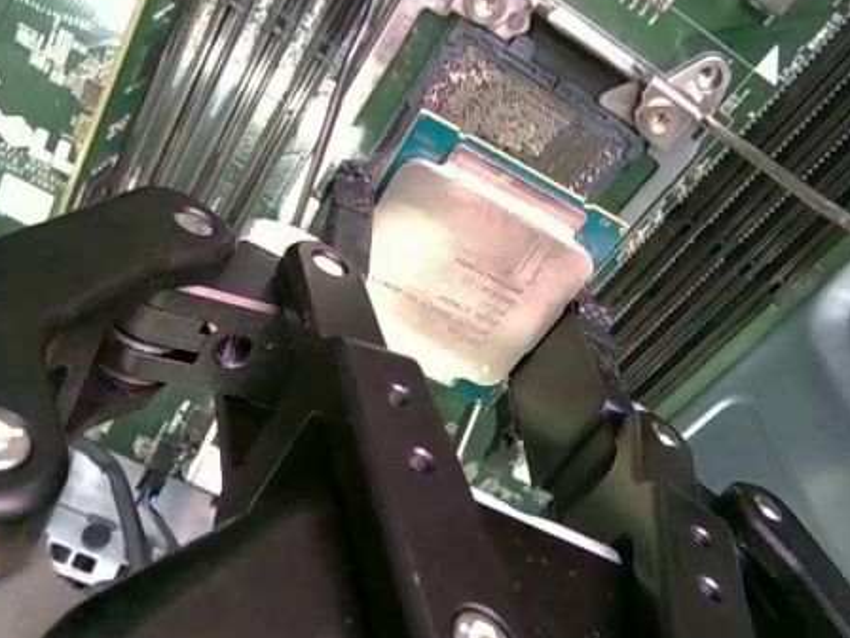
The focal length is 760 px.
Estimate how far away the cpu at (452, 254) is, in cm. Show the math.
Real size ≈ 4.2 cm
Edges: (373, 208), (554, 315)
Size in pixels = √((554 − 373)² + (315 − 208)²) = 210 px
Distance from the camera = focal length × real size ÷ size in pixels = 760 × 4.2 ÷ 210 = 15.2 cm
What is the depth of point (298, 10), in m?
0.16
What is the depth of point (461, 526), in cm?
7.3
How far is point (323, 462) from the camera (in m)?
0.08
